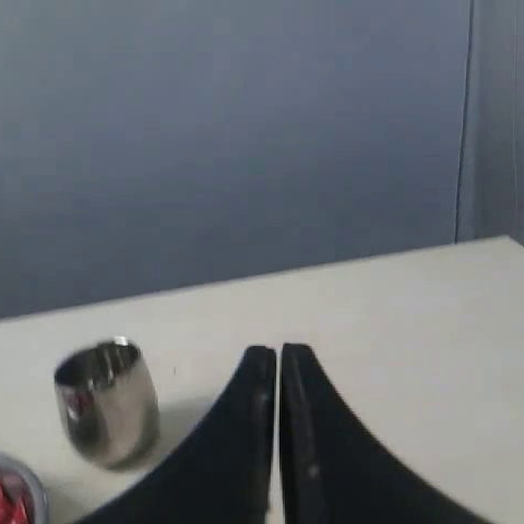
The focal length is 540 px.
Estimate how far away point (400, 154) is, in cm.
92.8
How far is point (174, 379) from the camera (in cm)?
51.5
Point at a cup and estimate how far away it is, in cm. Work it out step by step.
Location: (104, 388)
Edges: (87, 348), (128, 462)
Span in pixels = sqrt((128 - 87)^2 + (462 - 348)^2) = 121 px
Real span: about 9.7 cm
Distance from the camera = focal length * real span / span in pixels = 540 * 9.7 / 121 = 43.3 cm
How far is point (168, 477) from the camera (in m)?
0.068
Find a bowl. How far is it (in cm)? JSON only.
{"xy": [22, 485], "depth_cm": 38.0}
